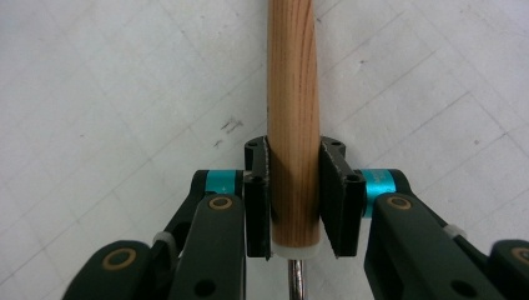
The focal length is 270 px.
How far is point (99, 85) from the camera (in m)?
0.129
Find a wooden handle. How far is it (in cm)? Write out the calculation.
Position in the image: (292, 84)
Edges: (268, 123), (318, 123)
Span in the image = 318 - 268 = 50 px
Physical span: about 1.6 cm
Distance = focal length * physical span / span in the image = 270 * 1.6 / 50 = 8.6 cm
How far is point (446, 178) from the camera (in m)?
0.099
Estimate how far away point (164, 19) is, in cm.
12.3
